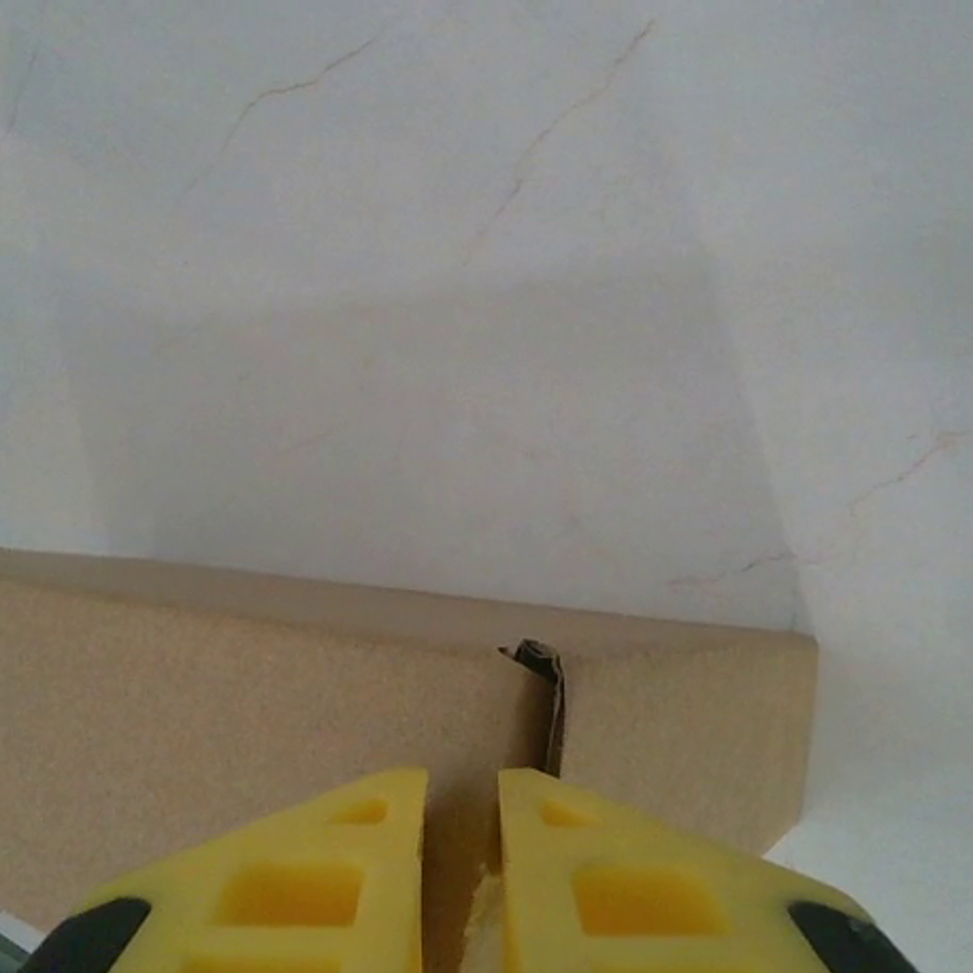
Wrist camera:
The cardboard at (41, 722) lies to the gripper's left.
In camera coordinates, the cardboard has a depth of 14.2 cm.
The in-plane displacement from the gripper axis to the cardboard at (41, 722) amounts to 7.2 cm to the left and 2.4 cm down.
